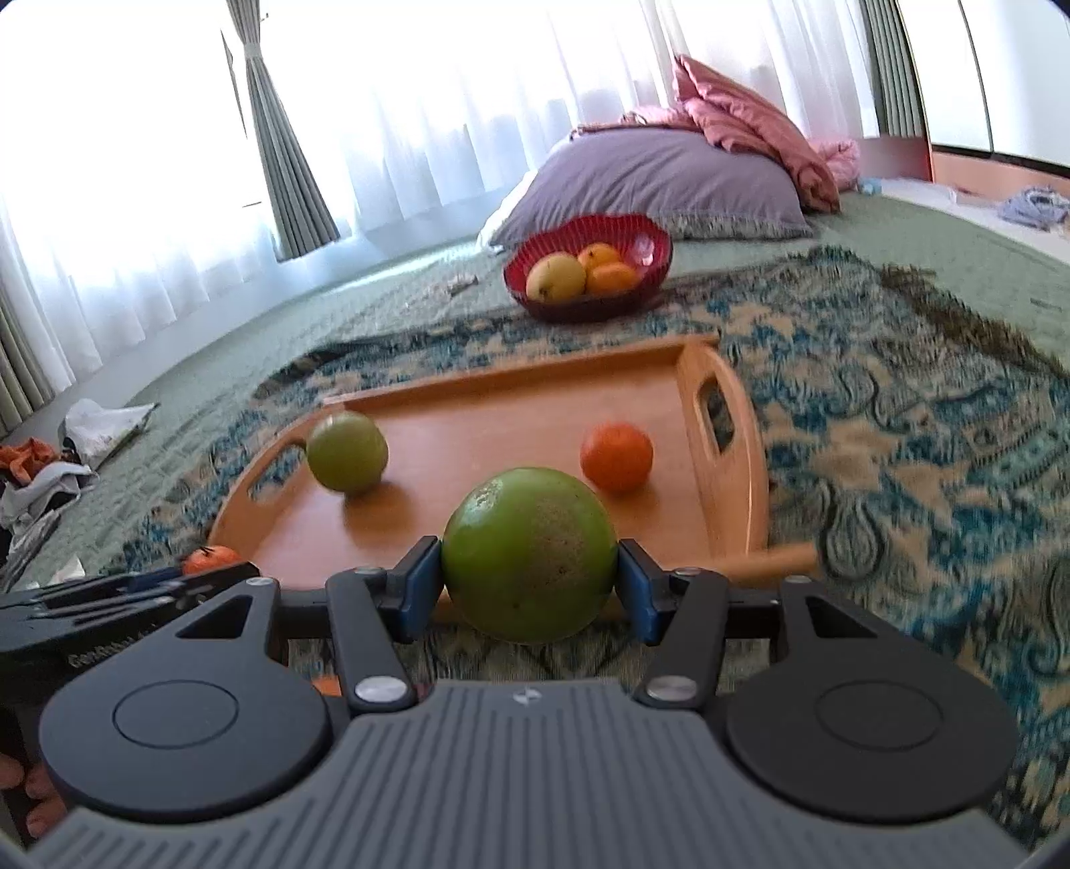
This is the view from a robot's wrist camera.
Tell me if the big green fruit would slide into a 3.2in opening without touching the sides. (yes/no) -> Yes.
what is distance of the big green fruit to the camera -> It's 4.7in away.
